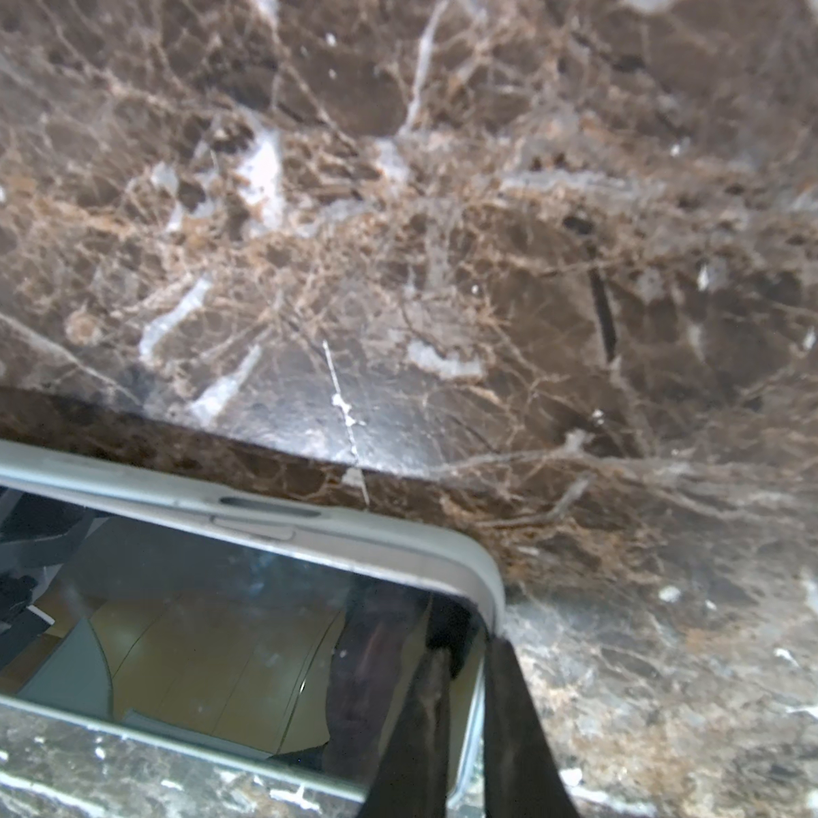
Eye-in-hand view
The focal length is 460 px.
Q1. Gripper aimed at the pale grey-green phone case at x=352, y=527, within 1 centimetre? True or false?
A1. False

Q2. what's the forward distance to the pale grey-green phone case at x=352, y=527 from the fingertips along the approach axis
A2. Roughly 1.3 centimetres

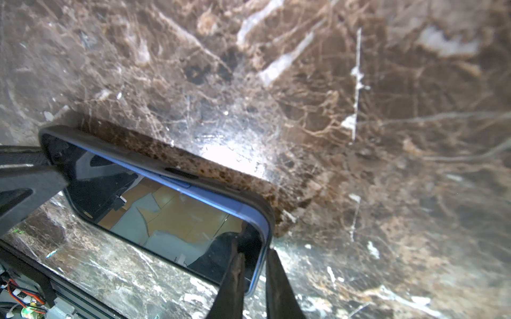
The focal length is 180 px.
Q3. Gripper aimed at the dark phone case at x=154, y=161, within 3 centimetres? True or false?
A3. False

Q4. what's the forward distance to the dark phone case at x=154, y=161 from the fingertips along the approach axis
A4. Roughly 2.5 centimetres

